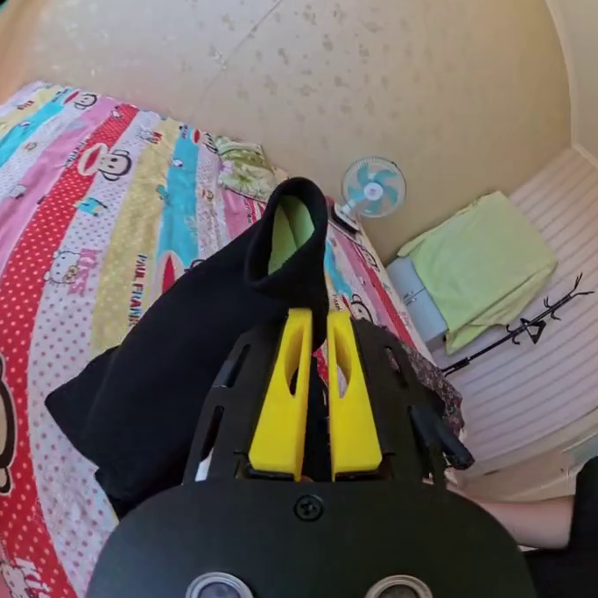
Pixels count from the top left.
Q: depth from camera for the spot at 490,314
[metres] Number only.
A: 1.88
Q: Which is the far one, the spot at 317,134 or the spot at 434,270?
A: spot at 434,270
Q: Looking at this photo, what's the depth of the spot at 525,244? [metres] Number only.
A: 1.64
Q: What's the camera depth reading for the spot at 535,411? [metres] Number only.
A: 1.65
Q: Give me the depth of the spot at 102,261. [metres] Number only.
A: 0.45
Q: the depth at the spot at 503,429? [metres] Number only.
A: 1.87
